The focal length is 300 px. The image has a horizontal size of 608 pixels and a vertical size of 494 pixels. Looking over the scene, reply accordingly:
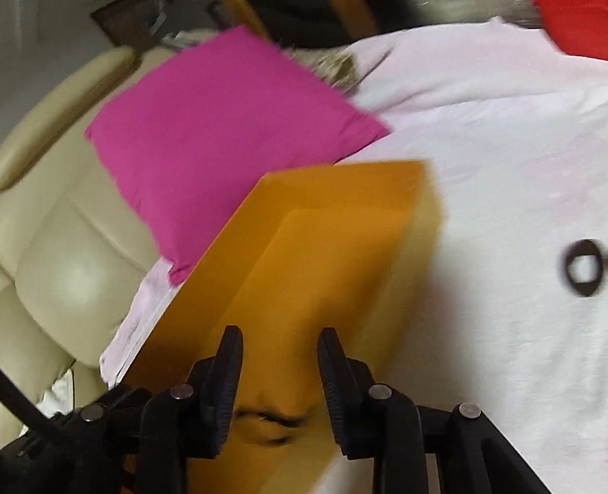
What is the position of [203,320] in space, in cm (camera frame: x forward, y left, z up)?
(30.0, 10.6, -7.8)

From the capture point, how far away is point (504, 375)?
145 mm

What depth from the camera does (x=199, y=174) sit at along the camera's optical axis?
1.214ft

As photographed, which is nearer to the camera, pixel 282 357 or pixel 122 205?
pixel 282 357

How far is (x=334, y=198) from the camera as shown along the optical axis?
0.309 m

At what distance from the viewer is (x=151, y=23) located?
10.105 feet

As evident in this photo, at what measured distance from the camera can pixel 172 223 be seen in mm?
375

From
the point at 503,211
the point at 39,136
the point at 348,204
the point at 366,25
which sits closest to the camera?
the point at 503,211

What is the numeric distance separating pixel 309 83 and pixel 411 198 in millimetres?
279

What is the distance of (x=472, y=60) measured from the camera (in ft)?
1.199

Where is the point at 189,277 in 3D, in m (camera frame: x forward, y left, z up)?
(0.288, 0.115, -0.031)

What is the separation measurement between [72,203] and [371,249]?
0.521m

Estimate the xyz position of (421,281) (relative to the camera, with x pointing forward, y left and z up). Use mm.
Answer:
(217, -90, -25)

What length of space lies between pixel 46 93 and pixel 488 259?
4.447 m

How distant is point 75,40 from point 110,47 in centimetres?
54.9

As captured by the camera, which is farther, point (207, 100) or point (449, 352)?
point (207, 100)

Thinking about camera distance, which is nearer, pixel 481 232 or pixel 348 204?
pixel 481 232

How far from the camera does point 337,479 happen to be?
150 millimetres

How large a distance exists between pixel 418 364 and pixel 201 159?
34.5 centimetres

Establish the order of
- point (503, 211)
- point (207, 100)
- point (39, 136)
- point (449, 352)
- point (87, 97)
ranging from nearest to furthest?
point (449, 352)
point (503, 211)
point (207, 100)
point (39, 136)
point (87, 97)

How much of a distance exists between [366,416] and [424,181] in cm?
17.2

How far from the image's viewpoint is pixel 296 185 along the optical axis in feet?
1.062

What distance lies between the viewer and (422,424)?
7.2 cm
